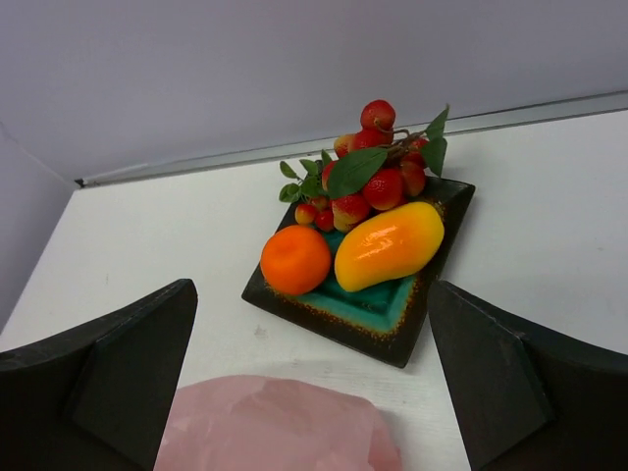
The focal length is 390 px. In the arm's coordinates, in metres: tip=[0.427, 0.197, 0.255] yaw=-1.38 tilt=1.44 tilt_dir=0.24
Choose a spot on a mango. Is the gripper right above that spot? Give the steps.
Mango: at (390, 245)
Spot straight below the gripper: (415, 398)
Gap right in the picture ≈ 0.004 m
Gap up in the picture ≈ 0.125 m
Picture right, in the arm's axes = (cos(yaw), sin(yaw)) = (cos(-1.38), sin(-1.38)) = (0.190, -0.982)
Picture up, in the arm's axes = (-sin(yaw), cos(yaw)) = (0.982, 0.190)
Move = gap right × picture right + gap up × picture up = 0.004 × (0.190, -0.982) + 0.125 × (0.982, 0.190) = (0.124, 0.020) m
Goal = tip + move = (0.427, 0.197) + (0.124, 0.020) = (0.551, 0.217) m
Length of the move = √(0.124² + 0.020²) = 0.126 m
Lined up (within 0.02 m)? 0.126 ≥ 0.02, so no
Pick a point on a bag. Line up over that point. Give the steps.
Bag: at (270, 427)
Spot straight below the gripper: (415, 398)
Gap right in the picture ≈ -0.081 m
Gap up in the picture ≈ -0.032 m
Picture right, in the arm's axes = (cos(yaw), sin(yaw)) = (cos(-1.38), sin(-1.38)) = (0.190, -0.982)
Picture up, in the arm's axes = (-sin(yaw), cos(yaw)) = (0.982, 0.190)
Move = gap right × picture right + gap up × picture up = -0.081 × (0.190, -0.982) + (-0.032) × (0.982, 0.190) = (-0.047, 0.073) m
Goal = tip + move = (0.427, 0.197) + (-0.047, 0.073) = (0.380, 0.270) m
Length of the move = √((-0.047)² + 0.073²) = 0.087 m
Lined up before the move (within 0.02 m)? 0.087 ≥ 0.02, so no
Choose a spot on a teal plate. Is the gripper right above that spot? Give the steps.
Teal plate: at (387, 304)
Spot straight below the gripper: (415, 398)
Gap right in the picture ≈ -0.014 m
Gap up in the picture ≈ 0.088 m
Picture right, in the arm's axes = (cos(yaw), sin(yaw)) = (cos(-1.38), sin(-1.38)) = (0.190, -0.982)
Picture up, in the arm's axes = (-sin(yaw), cos(yaw)) = (0.982, 0.190)
Move = gap right × picture right + gap up × picture up = -0.014 × (0.190, -0.982) + 0.088 × (0.982, 0.190) = (0.084, 0.030) m
Goal = tip + move = (0.427, 0.197) + (0.084, 0.030) = (0.511, 0.227) m
Length of the move = √(0.084² + 0.030²) = 0.089 m
Lined up (within 0.02 m)? 0.089 ≥ 0.02, so no
